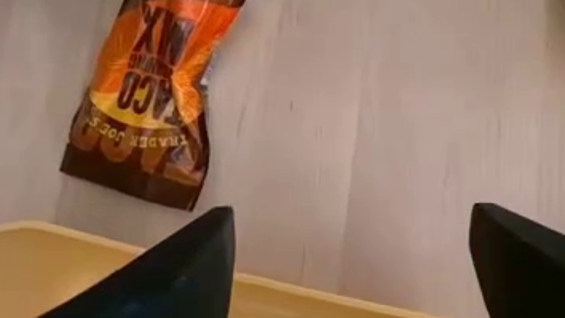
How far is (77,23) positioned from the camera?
273mm

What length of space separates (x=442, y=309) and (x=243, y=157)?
0.122m

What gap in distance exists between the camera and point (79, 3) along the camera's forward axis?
27.5 centimetres

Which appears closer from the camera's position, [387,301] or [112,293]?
[112,293]

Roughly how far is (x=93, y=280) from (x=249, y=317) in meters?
0.076

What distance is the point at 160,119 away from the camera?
0.809 feet

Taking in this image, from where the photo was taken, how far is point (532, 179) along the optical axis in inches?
10.08

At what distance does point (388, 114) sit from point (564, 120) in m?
0.091

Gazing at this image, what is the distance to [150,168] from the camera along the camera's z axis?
24.4 cm

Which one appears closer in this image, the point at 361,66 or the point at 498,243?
the point at 498,243

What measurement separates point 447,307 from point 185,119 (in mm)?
154

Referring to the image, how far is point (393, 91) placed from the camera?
26.5cm

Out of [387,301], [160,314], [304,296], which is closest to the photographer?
[160,314]

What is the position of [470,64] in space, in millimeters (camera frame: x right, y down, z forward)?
(98, -49, 266)

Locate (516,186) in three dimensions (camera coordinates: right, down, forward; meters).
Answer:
(0.118, 0.014, 0.256)

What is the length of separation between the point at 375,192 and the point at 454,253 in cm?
4.8

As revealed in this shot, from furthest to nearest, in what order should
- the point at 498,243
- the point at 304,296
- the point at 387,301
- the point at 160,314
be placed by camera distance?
the point at 387,301 → the point at 304,296 → the point at 498,243 → the point at 160,314

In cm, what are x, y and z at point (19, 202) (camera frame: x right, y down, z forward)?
(-12.9, 2.1, 25.9)

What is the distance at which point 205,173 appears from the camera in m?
0.242

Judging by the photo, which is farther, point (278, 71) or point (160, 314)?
point (278, 71)

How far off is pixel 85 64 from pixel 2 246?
114mm

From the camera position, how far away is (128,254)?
0.183 m

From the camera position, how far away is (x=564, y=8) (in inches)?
10.61
